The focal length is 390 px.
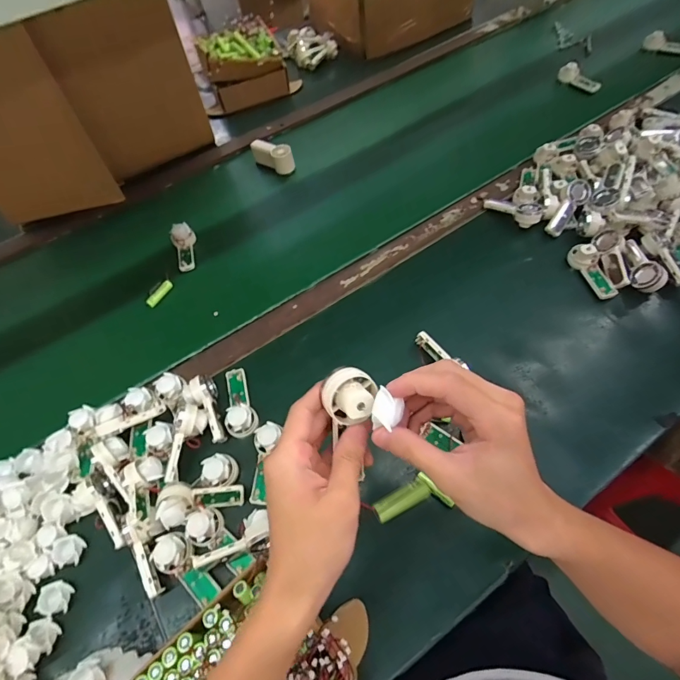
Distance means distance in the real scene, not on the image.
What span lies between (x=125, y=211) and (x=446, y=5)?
0.895 metres

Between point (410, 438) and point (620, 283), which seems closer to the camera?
point (410, 438)

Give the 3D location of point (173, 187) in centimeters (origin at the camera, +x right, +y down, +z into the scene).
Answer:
(-33.8, -30.9, 79.5)

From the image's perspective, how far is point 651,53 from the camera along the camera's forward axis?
0.851m

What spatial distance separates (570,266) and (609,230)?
0.231 ft

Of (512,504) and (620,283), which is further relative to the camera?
(620,283)

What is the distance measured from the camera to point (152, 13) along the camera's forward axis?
646 millimetres

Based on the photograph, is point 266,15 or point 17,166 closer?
point 17,166

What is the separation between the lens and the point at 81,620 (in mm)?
417

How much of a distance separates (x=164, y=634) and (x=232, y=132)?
0.912m

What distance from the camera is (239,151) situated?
83.5cm

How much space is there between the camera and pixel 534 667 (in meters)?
0.472

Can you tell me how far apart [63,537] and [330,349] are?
0.473 m

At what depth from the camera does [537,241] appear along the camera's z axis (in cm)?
62.9

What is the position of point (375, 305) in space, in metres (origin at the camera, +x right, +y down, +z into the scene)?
(0.064, -0.061, 0.704)

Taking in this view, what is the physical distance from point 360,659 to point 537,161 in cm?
78.0

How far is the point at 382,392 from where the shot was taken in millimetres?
265

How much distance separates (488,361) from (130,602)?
51.5 cm

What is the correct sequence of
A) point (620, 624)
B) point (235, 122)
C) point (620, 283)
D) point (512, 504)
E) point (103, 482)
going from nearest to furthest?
point (512, 504) < point (620, 624) < point (103, 482) < point (620, 283) < point (235, 122)

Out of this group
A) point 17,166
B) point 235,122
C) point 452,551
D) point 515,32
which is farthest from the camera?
point 515,32

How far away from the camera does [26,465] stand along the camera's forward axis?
497 millimetres

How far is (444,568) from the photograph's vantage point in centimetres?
41.2

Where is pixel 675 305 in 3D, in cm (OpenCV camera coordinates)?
(45.2, -4.6, 52.9)
